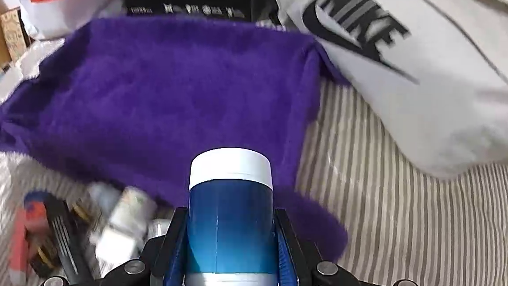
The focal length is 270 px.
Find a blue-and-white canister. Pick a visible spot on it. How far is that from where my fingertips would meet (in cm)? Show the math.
Where the fingertips would meet: at (233, 221), depth ≈ 12.9 cm
Blue-and-white canister: at (231, 260), depth ≈ 8.1 cm
Ahead = object depth - fingertip depth = 8.1 - 12.9 = -4.8 cm
Right of the fingertips ≈ -0.1 cm
Down from the fingertips ≈ -0.1 cm
Distance = √(ahead² + right² + down²) = √((-4.8)² + (-0.1)² + (-0.1)²) = 4.8 cm
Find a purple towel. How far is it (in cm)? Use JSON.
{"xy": [135, 95], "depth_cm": 28.0}
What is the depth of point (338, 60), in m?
0.240
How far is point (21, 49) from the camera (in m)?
0.624
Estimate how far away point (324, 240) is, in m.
0.168
